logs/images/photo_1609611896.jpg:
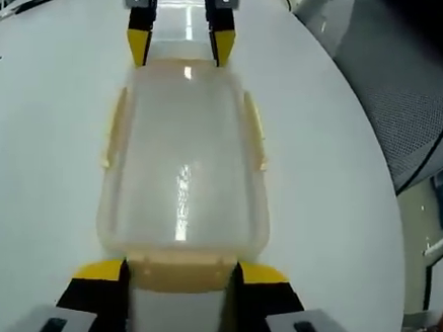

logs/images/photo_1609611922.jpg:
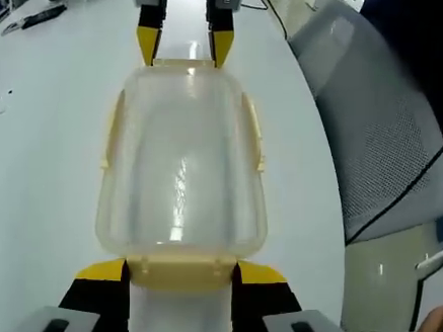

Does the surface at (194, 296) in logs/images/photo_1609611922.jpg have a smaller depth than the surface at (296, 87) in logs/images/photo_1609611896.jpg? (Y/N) Y.
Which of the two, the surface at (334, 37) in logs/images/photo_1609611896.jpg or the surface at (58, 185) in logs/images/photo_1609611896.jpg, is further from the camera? The surface at (334, 37) in logs/images/photo_1609611896.jpg.
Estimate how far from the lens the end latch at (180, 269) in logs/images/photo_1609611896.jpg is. 109 mm.
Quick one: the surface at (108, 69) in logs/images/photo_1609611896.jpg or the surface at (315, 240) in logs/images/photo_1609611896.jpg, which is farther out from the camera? The surface at (108, 69) in logs/images/photo_1609611896.jpg.
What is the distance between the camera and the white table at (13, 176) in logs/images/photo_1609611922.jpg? 194 mm.
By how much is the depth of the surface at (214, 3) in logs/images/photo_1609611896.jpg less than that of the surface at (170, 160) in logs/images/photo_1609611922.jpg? 52 mm.
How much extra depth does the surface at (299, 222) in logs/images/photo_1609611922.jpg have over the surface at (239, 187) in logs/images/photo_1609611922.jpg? 34 mm.
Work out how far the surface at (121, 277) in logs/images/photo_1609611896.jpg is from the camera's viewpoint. 84 mm.
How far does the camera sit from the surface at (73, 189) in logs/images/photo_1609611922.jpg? 209 mm.
